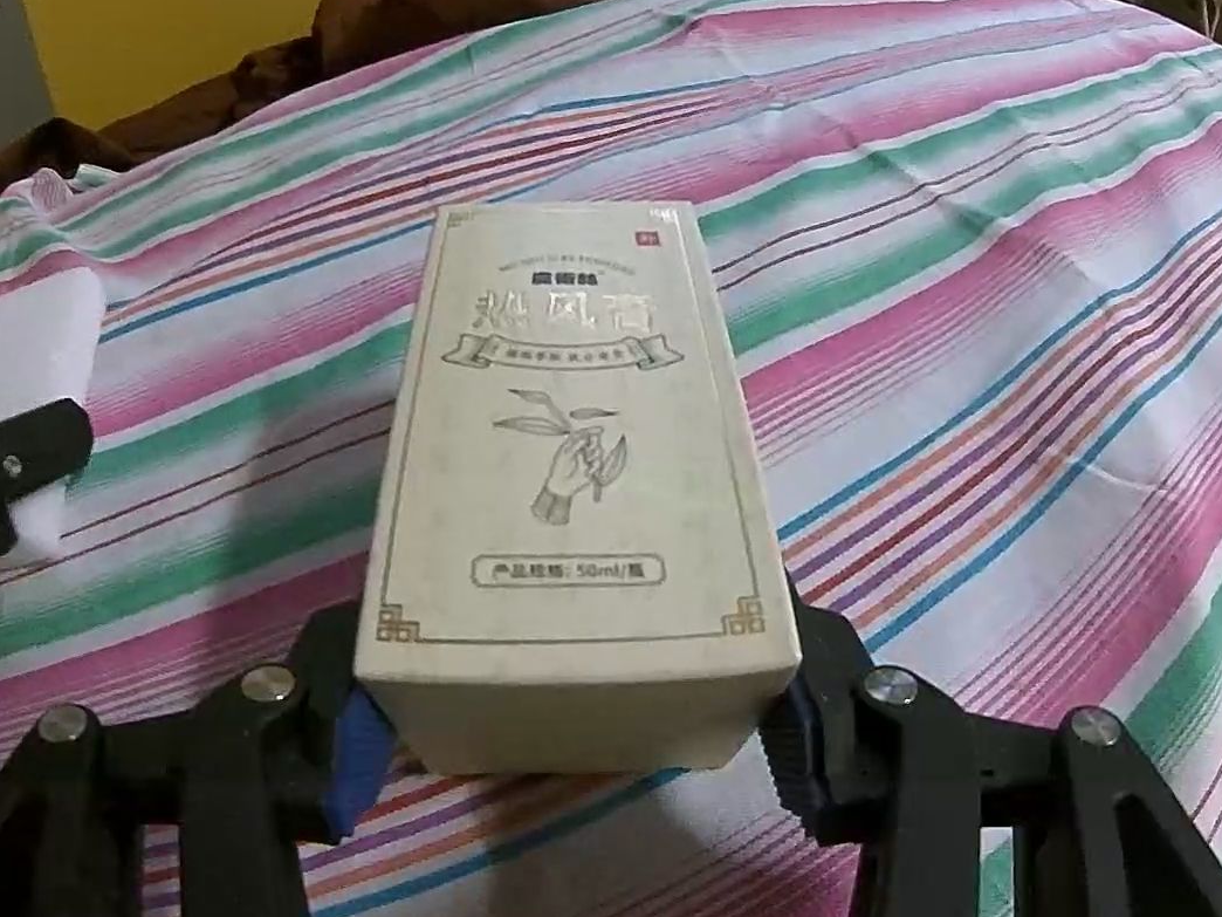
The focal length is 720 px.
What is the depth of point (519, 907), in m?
0.089
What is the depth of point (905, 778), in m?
0.058
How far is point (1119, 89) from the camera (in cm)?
27.8
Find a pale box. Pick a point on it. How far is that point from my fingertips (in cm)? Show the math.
Where the fingertips would meet: pixel (580, 555), depth ≈ 12.9 cm
Pale box: pixel (576, 580), depth ≈ 8.1 cm
Ahead = object depth − fingertip depth = 8.1 − 12.9 = -4.8 cm
Right of the fingertips ≈ -0.1 cm
Down from the fingertips ≈ -1.0 cm
Total distance = √(ahead² + right² + down²) = √((-4.8)² + (-0.1)² + (-1.0)²) = 4.9 cm
